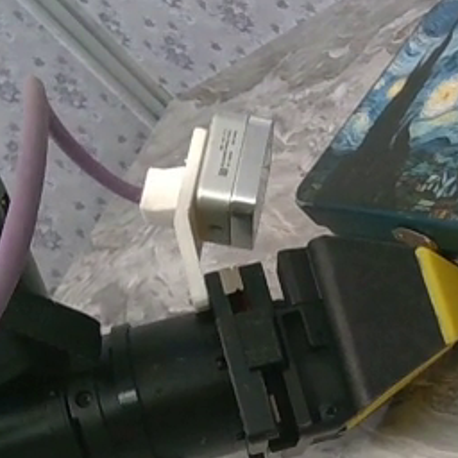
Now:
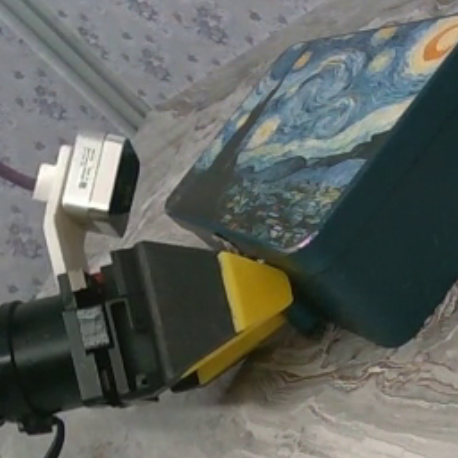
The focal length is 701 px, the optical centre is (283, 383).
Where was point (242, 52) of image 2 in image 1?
[268, 41]
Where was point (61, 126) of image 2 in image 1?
[81, 114]
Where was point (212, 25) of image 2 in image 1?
[237, 13]
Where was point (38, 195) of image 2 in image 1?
moved
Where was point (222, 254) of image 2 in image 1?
moved
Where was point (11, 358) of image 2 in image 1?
moved
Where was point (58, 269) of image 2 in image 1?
moved
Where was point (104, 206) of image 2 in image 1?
moved
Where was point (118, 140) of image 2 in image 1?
moved
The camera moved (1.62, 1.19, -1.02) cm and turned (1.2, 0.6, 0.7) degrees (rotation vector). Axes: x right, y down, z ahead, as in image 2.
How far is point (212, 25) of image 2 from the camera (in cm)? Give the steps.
Same point in image 1: (237, 13)
Lens distortion: small
With the camera's turn undone = (237, 13) rotated by (-1.2, -0.6, -0.7) degrees = (226, 32)
Shift in x = 226 − 212 = 14 px
Pixels from centre = 226 − 283 = -57 px
Depth = (focal length × move right − pixels from centre × move ahead) / shift = (701 × 1.62 − (-57) × (-1.02)) / 14 = (1135.62 − 58.14) / 14 = 1077.48 / 14 = 77.0 cm
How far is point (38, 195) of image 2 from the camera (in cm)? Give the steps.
Same point in image 1: it moved, so can't triangulate
Depth ≈ 33.6 cm
